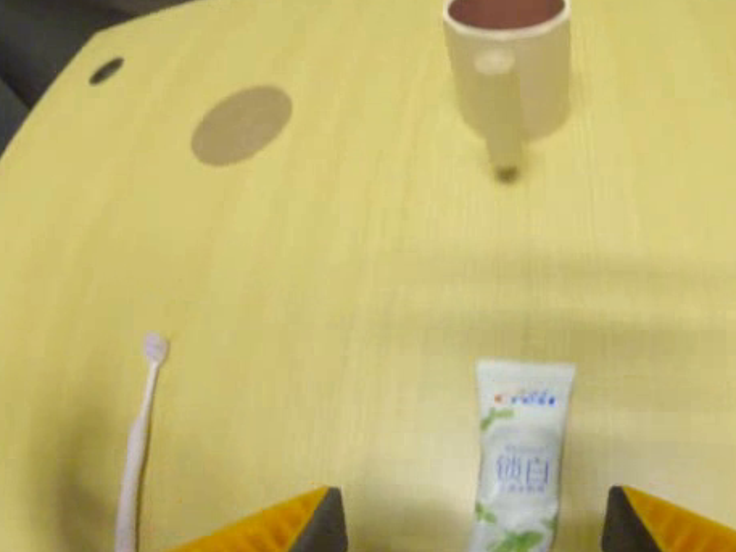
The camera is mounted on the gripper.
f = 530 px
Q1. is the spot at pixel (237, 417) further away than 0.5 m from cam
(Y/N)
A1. N

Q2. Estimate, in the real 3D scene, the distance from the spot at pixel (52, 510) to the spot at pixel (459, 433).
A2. It comes to 0.305 m.

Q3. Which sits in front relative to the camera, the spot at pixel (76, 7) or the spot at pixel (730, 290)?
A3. The spot at pixel (730, 290) sits closer.

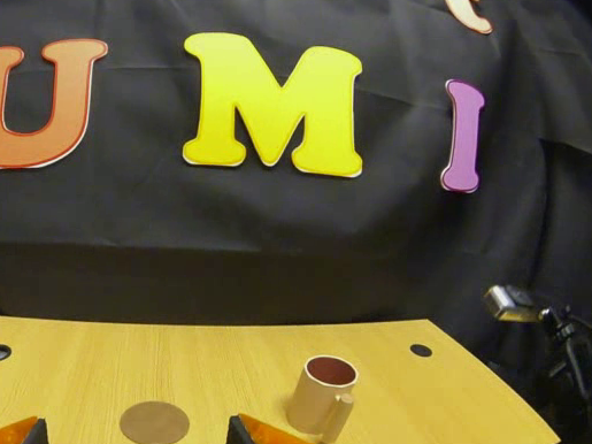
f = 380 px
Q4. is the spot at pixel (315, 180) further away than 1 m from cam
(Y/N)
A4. N

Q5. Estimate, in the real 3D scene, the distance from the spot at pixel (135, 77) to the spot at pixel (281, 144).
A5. It comes to 0.267 m.

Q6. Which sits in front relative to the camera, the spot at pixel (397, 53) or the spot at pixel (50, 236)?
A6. The spot at pixel (50, 236) sits closer.

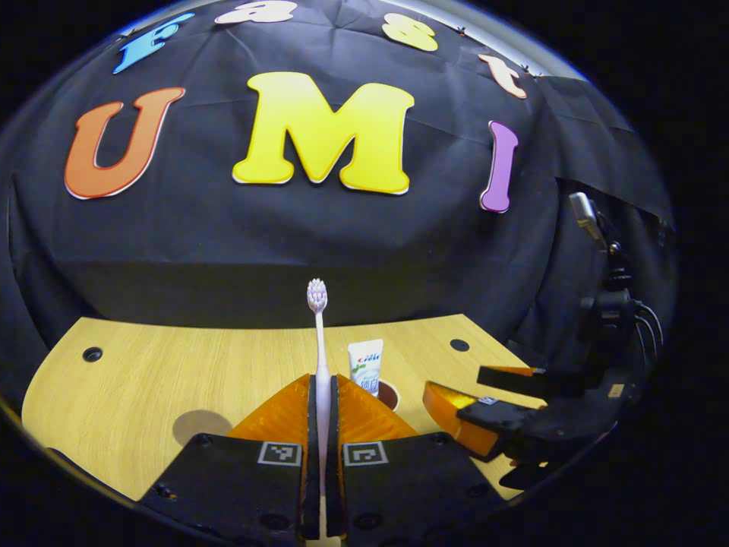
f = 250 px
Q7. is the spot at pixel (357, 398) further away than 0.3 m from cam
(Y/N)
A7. N

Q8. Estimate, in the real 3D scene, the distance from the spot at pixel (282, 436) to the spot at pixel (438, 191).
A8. It comes to 0.566 m.

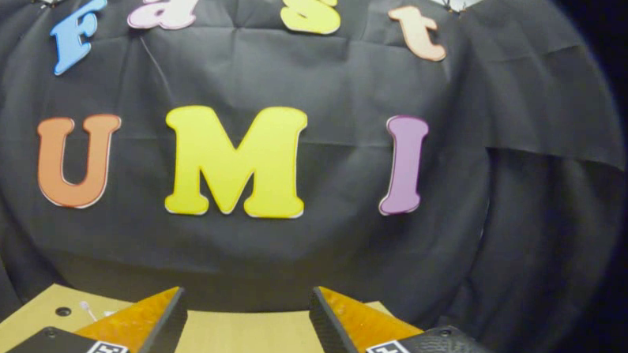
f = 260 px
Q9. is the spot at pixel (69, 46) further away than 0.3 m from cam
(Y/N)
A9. Y

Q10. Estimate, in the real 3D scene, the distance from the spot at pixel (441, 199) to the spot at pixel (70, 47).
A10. It comes to 1.362 m.

